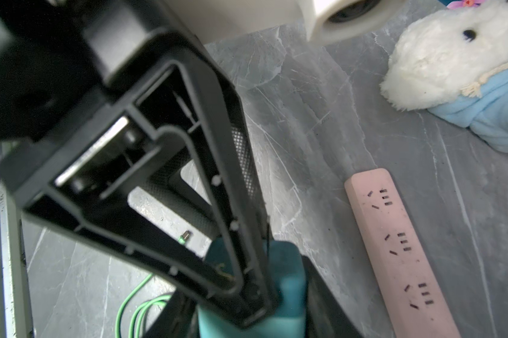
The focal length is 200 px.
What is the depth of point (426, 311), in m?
0.180
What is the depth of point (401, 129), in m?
0.273
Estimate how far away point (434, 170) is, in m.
0.252
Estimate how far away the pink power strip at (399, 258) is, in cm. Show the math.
True span ≈ 5.1 cm
Edge pixels: (373, 270), (423, 249)
Apparent span = √((423 - 373)² + (270 - 249)²) = 54 px
Depth = focal length × true span / apparent span = 200 × 5.1 / 54 = 18.9 cm
